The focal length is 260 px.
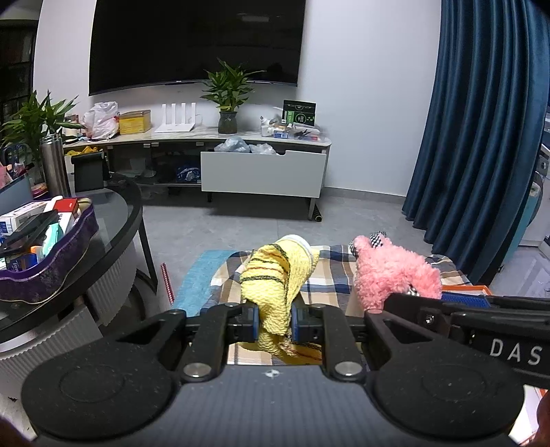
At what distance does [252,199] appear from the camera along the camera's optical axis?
1388 millimetres

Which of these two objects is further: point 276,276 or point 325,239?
point 325,239

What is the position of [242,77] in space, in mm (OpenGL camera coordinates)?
(-130, 704, -974)

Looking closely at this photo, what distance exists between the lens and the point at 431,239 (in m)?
1.146

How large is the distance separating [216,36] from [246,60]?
20.2cm

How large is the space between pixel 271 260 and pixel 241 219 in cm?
109.3

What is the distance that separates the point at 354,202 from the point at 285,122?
627mm

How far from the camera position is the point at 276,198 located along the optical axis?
143.1cm

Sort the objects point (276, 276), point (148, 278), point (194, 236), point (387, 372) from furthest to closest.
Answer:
point (194, 236)
point (148, 278)
point (276, 276)
point (387, 372)

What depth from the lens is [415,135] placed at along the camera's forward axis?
4.097ft

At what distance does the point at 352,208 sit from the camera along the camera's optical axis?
4.584 ft

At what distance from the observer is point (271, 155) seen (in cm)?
99.7

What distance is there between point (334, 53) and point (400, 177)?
0.826 m

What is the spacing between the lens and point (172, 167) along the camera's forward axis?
1.146m

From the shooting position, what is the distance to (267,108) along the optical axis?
3.961 feet

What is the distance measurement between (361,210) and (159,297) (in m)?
1.125

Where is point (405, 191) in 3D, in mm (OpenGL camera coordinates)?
(845, 285, -1455)

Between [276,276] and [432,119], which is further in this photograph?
[432,119]

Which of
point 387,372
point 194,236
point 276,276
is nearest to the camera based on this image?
point 387,372

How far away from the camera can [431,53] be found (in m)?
0.952

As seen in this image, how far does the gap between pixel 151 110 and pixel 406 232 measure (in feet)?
5.025

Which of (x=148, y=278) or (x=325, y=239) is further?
(x=325, y=239)

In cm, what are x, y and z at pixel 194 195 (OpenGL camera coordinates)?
(-43.1, 22.8, -137.4)
